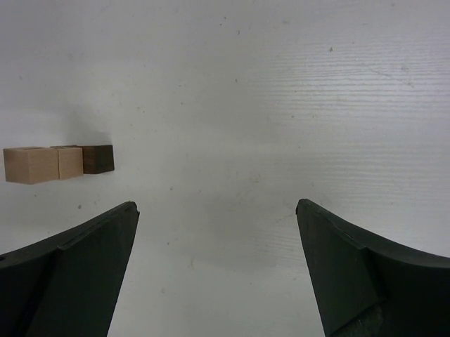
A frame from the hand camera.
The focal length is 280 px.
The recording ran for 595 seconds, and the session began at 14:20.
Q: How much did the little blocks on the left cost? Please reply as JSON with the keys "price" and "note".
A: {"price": null, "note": "The price can't be told from the photo."}
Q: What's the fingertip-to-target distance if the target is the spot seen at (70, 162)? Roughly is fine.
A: Approximately 20 cm
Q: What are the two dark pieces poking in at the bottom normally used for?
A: Gripping and picking things up
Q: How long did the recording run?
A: The recording ran for 595 seconds.
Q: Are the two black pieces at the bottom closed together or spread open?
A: They are spread open, with a gap between them.
